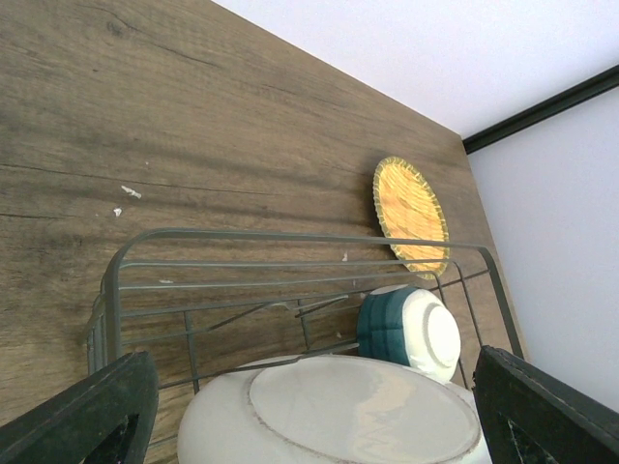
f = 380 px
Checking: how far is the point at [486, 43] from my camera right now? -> 56.4 cm
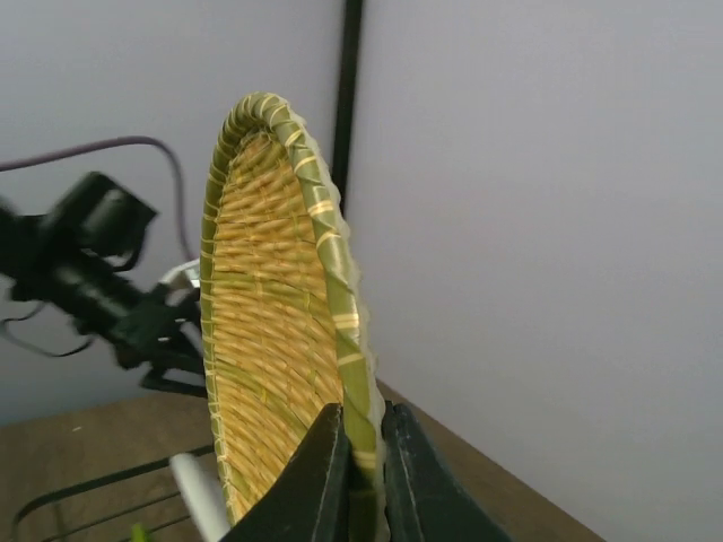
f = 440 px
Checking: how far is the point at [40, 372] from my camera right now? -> 68.4 cm
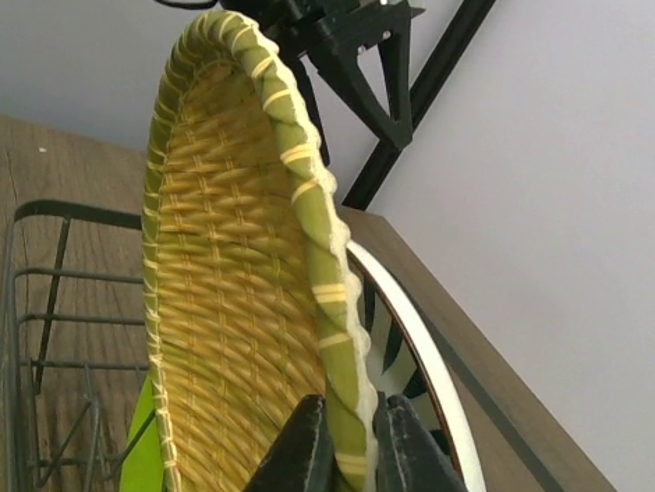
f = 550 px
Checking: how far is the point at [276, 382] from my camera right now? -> 16.0 cm
